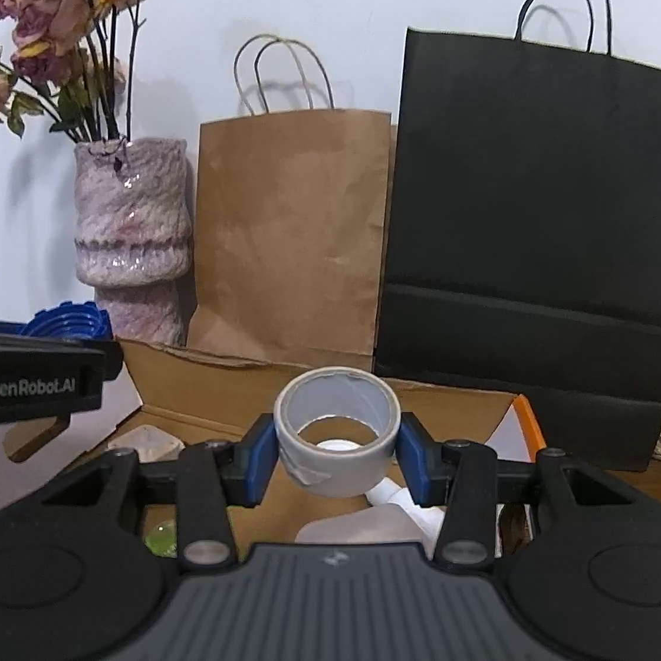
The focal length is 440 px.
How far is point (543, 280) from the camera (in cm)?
30.1
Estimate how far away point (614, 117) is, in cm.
25.1
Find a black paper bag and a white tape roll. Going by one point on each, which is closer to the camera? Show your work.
Black paper bag: pixel (551, 183), depth ~ 28.1 cm
White tape roll: pixel (325, 393), depth ~ 16.1 cm
Comparison: 16.1 < 28.1
Closer to the camera: white tape roll
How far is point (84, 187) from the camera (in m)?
0.38
